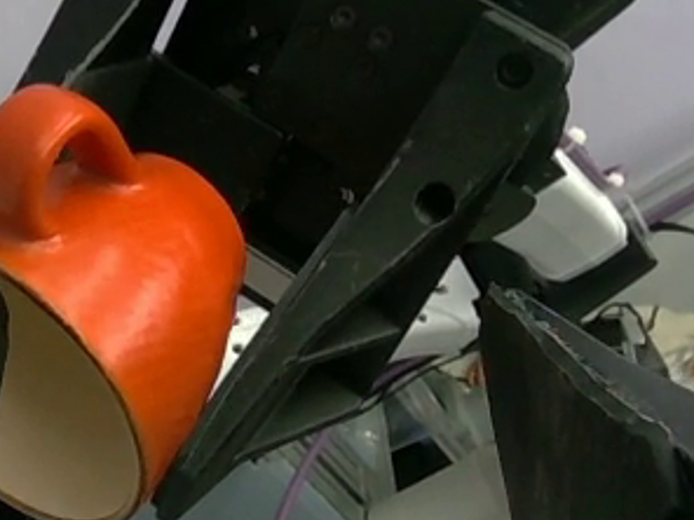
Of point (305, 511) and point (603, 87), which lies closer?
point (603, 87)

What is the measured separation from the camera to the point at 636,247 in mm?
538

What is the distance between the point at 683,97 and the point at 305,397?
64.7 centimetres

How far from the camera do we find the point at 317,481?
1.013 metres

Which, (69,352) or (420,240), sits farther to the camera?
(420,240)

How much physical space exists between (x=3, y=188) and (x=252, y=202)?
0.353 feet

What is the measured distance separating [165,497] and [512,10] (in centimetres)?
18.3

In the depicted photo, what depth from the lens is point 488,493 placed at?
3.373ft

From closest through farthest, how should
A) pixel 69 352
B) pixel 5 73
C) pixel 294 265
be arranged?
pixel 69 352 < pixel 294 265 < pixel 5 73

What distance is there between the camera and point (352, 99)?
214 mm

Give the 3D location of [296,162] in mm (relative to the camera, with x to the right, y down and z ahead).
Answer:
(-13, -25, 235)

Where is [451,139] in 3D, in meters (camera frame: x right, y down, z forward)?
(0.021, -0.025, 0.190)

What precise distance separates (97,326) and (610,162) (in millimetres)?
708

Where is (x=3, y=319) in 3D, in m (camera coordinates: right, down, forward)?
(-0.055, 0.009, 0.143)

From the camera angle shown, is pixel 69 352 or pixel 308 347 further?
pixel 308 347

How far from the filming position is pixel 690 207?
2.588 ft

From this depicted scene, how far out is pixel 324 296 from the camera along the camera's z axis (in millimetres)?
176

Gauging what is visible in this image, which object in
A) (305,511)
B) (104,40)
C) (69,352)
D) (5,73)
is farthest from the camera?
(305,511)

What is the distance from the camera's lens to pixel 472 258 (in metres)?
0.573

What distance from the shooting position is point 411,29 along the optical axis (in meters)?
0.205

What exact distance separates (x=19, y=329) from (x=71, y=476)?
0.029m

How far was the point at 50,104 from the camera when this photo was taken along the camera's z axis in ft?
0.434

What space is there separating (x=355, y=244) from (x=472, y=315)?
39.2 cm
